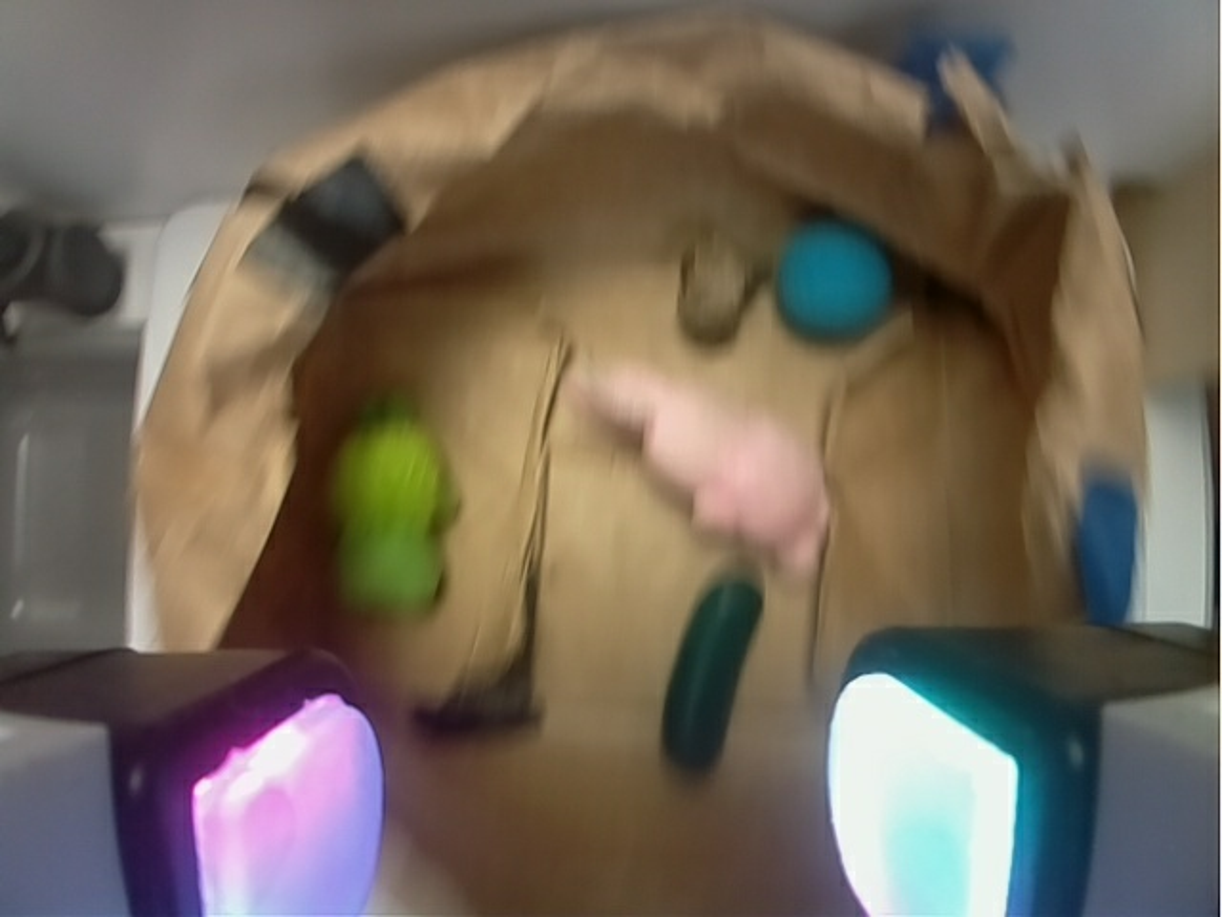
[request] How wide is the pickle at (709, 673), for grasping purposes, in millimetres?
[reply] Somewhere near 24 mm.
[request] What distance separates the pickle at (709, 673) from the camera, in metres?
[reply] About 0.216 m.
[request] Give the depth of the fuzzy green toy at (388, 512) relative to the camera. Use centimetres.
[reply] About 21.7 cm from the camera.
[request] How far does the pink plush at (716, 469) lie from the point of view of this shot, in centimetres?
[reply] Approximately 20.4 cm.
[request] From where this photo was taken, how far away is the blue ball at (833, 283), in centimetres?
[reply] Maybe 21.6 cm.
